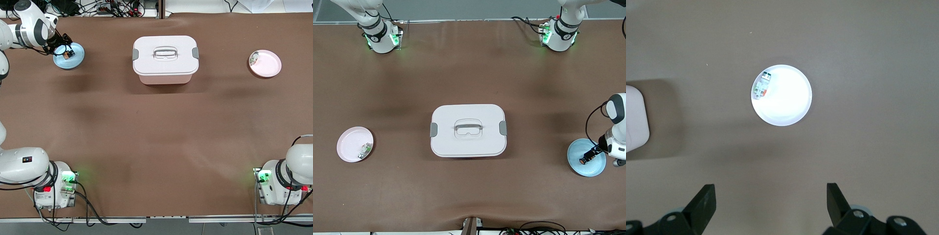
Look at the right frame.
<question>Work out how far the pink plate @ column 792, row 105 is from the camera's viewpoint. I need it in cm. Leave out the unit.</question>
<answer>59</answer>
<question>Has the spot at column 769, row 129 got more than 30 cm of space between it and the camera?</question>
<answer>yes</answer>
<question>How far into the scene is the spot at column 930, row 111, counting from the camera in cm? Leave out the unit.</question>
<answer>57</answer>
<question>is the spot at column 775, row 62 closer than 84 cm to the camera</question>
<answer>yes</answer>
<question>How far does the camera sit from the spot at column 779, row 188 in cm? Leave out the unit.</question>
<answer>63</answer>
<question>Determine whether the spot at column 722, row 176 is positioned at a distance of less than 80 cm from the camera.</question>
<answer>yes</answer>
